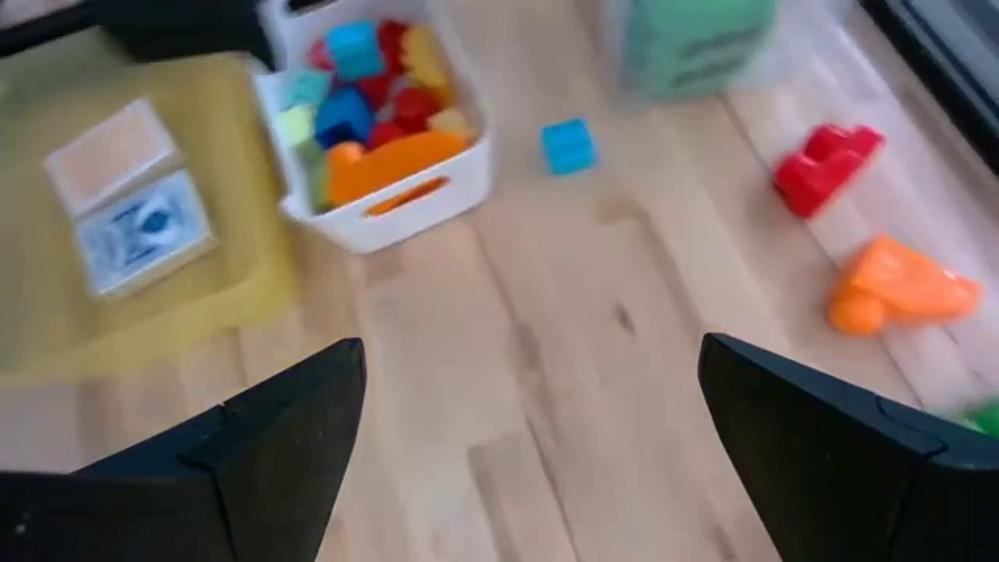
Input: Before I do anything, I need to know how wide the small blue block at <567, 142> is. Answer in centimeters. Roughly is fine. Number only.
Output: 3
Input: What's the camera's distance to the small blue block at <567, 142> in centimeters? Roughly is fine. Number only.
Output: 36
